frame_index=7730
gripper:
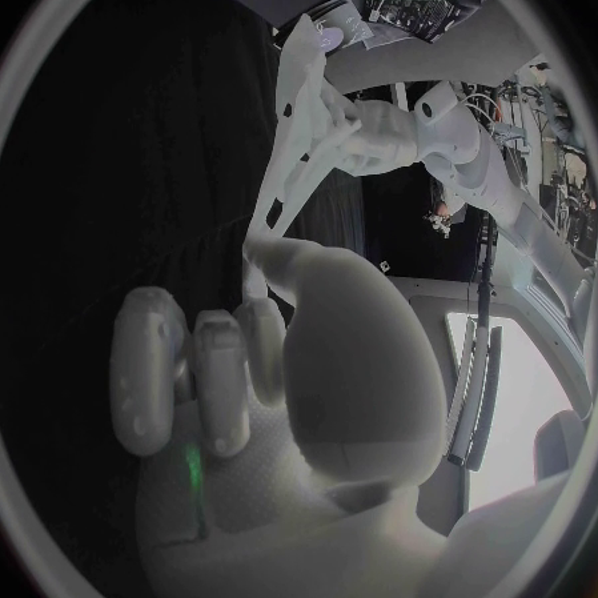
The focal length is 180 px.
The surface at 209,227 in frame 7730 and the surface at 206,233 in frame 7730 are 18 mm apart.
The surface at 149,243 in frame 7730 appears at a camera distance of 308 mm.
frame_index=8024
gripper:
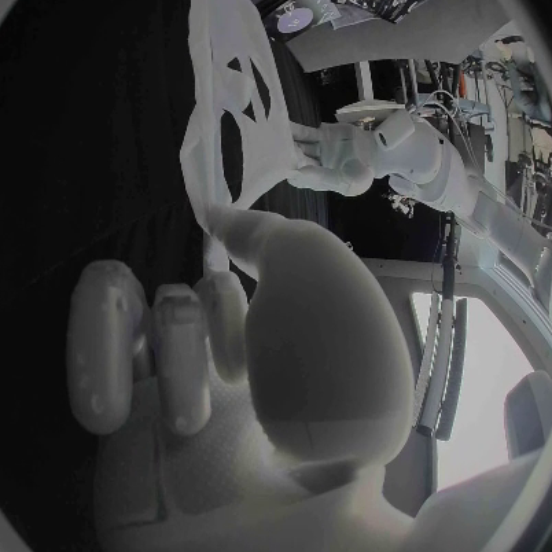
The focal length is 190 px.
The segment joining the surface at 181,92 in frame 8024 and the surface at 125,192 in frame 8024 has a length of 310 mm.
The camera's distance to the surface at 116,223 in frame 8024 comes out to 298 mm.
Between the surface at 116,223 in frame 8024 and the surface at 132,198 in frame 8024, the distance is 62 mm.
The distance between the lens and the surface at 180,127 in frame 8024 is 416 mm.
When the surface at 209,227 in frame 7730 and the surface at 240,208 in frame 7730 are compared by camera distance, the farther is the surface at 240,208 in frame 7730.
